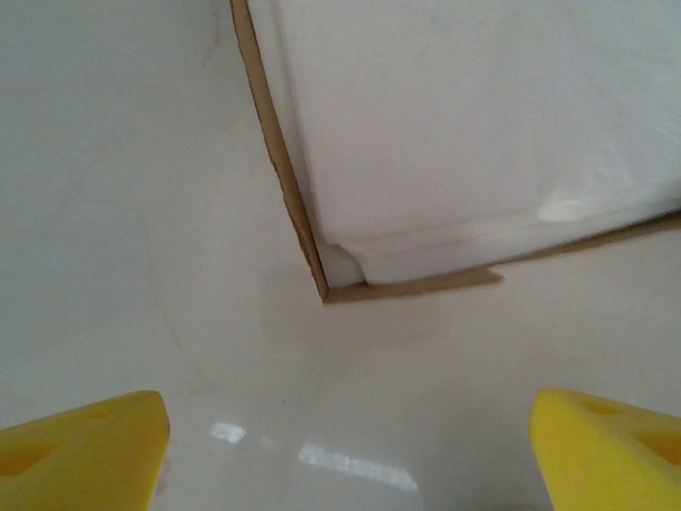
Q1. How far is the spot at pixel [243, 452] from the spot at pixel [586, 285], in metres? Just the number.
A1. 0.177

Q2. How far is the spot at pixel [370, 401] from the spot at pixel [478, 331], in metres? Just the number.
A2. 0.059

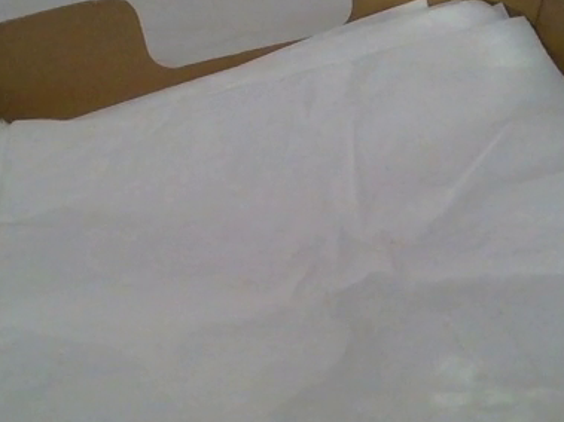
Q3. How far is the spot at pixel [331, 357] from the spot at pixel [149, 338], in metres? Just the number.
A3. 0.045

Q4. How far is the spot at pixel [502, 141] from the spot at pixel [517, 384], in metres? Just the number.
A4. 0.075

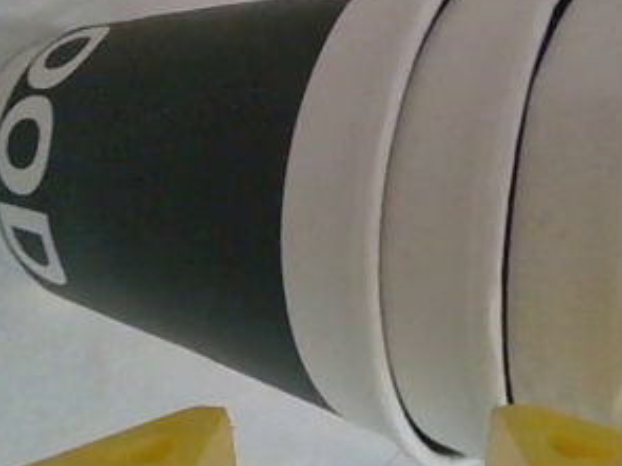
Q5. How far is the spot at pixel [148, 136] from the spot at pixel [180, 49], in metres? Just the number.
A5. 0.017

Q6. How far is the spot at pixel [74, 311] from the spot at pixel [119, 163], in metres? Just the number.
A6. 0.088

